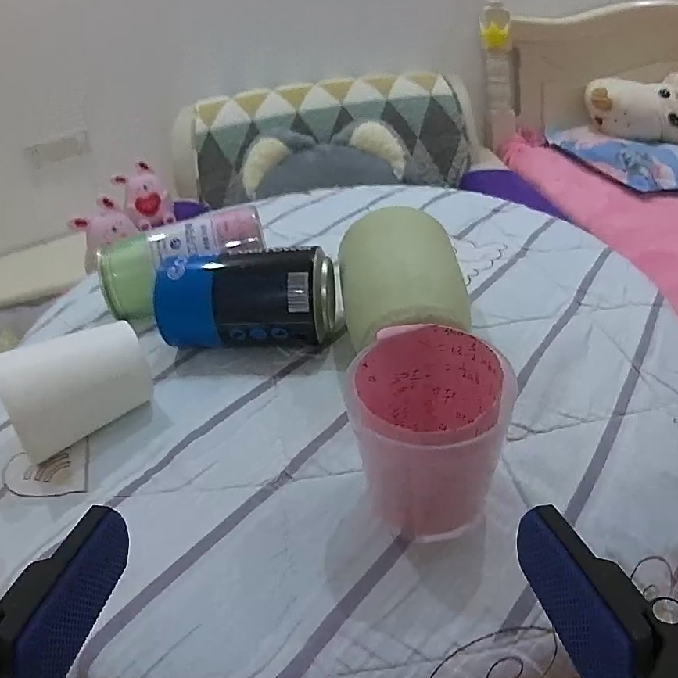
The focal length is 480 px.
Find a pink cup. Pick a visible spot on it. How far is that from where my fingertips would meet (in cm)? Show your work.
Where the fingertips would meet: pixel (318, 498), depth ≈ 13.1 cm
Pink cup: pixel (432, 396), depth ≈ 21.3 cm
Ahead = object depth − fingertip depth = 21.3 − 13.1 = 8.2 cm
Right of the fingertips ≈ 5.1 cm
Down from the fingertips ≈ -2.4 cm
Total distance = √(ahead² + right² + down²) = √(8.2² + 5.1² + (-2.4)²) = 10.0 cm
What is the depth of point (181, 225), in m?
0.352
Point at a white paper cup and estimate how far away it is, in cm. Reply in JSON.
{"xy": [62, 389], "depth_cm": 23.2}
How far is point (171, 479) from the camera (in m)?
0.236
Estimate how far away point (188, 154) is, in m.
1.074
